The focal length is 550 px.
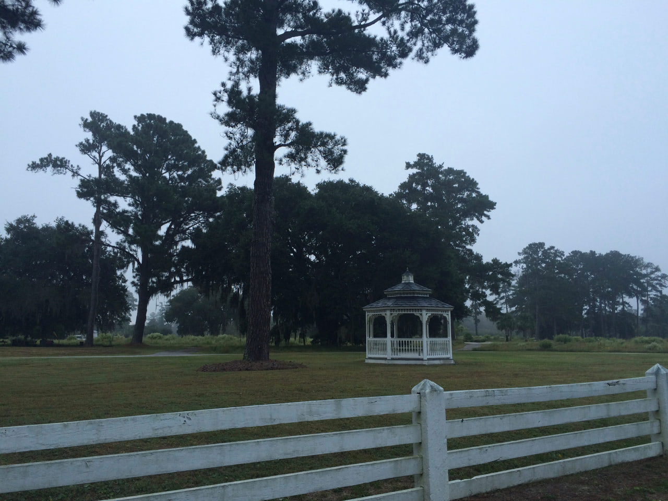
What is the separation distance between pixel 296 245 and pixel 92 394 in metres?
28.3

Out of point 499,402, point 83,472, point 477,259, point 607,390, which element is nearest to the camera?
point 83,472

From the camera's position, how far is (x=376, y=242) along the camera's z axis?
37.3 metres

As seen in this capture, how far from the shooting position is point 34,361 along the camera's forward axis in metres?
19.6

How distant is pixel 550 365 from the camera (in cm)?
1970

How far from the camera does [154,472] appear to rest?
340cm

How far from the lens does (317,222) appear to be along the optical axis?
36.3 meters

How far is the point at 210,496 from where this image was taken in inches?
137

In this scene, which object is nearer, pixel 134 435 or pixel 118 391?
pixel 134 435

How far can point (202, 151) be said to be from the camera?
139ft

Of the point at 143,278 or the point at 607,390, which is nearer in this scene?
the point at 607,390

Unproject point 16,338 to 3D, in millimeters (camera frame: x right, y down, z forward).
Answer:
(-22543, 6279, 39188)

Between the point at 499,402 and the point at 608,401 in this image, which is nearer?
the point at 499,402

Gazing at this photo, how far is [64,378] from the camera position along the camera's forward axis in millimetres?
13016

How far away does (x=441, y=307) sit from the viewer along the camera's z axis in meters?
22.4

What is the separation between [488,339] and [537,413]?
221 feet

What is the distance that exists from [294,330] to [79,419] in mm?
31112

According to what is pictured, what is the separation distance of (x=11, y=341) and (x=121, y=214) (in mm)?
12120

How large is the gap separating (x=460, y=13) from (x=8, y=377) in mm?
17203

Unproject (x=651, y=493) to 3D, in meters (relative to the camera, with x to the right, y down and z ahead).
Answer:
(3.33, 2.55, 5.80)

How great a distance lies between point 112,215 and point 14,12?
1179 inches

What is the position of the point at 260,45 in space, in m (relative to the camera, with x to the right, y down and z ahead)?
(-2.27, -6.36, 17.11)

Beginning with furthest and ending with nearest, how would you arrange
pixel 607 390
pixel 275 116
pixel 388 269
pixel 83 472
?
pixel 388 269
pixel 275 116
pixel 607 390
pixel 83 472
